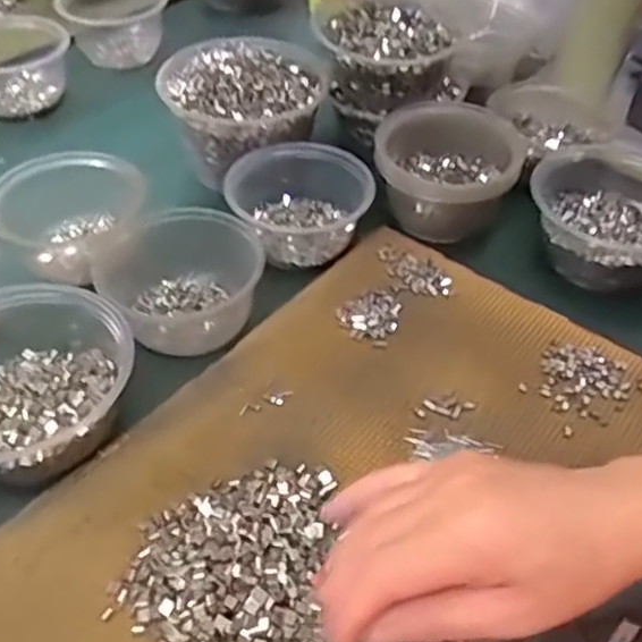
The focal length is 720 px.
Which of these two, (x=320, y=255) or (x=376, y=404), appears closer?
(x=376, y=404)

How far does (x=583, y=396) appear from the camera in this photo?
1.546 feet

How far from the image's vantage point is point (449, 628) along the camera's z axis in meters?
0.280

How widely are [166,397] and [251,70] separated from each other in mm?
301

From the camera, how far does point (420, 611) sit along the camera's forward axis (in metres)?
0.281

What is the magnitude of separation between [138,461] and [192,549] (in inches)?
3.04

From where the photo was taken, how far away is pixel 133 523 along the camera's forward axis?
0.417 metres

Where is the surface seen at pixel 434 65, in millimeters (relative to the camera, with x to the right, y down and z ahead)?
(95, -212, 602)

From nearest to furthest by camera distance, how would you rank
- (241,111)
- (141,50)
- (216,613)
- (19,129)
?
(216,613), (241,111), (19,129), (141,50)

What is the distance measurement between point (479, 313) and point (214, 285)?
0.201 m

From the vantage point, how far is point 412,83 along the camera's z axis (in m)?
0.608

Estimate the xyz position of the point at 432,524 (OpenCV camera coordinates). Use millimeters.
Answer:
(44, 81, 283)

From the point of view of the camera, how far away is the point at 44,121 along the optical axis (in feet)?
2.341

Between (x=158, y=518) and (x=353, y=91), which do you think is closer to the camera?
(x=158, y=518)

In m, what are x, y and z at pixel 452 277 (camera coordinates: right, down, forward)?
(0.100, -0.033, 0.552)

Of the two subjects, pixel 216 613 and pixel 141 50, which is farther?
pixel 141 50

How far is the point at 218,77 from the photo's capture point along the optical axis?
0.619 meters

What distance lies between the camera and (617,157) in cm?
62.9

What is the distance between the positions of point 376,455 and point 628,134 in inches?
16.62

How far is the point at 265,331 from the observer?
0.522 meters

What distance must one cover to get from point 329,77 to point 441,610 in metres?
0.491

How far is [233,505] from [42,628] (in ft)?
0.379

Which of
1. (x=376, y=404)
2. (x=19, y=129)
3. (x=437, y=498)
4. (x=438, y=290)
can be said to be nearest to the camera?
(x=437, y=498)
